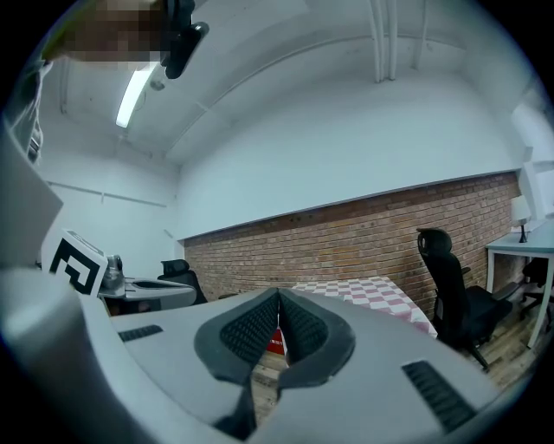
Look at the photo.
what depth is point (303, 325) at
around 0.07 meters
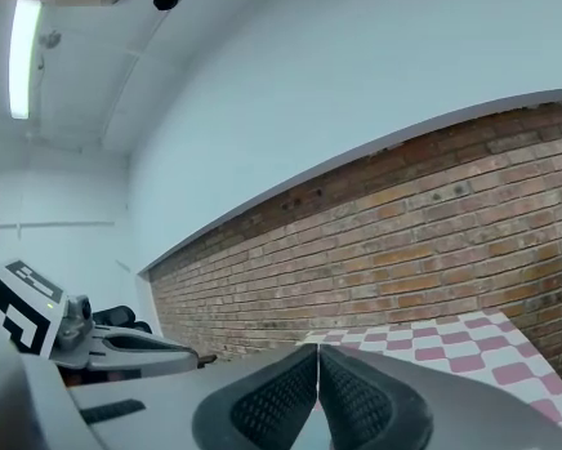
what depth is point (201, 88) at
around 1.33 meters
